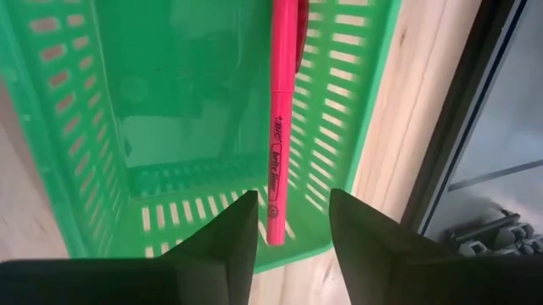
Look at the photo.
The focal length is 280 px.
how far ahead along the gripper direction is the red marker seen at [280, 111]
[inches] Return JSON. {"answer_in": 0.9}
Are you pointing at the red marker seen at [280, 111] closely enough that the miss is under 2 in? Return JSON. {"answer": true}
